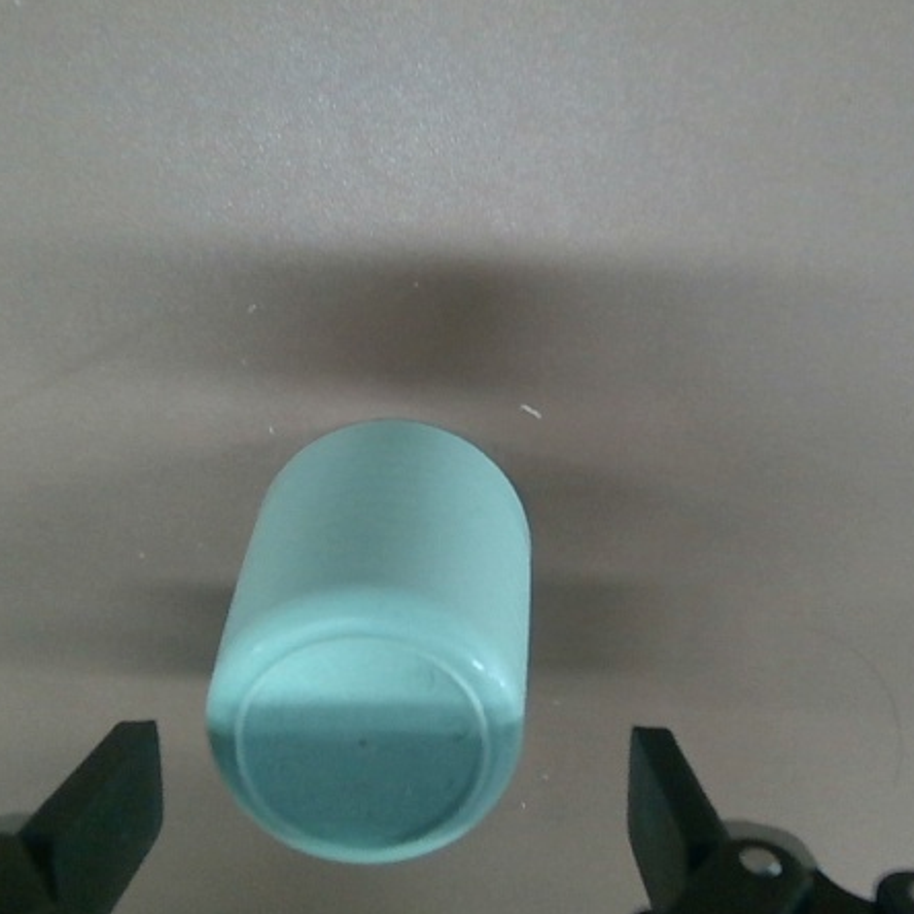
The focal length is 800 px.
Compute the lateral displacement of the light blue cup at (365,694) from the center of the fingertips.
0.5 cm to the left
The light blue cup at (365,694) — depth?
13.3 cm
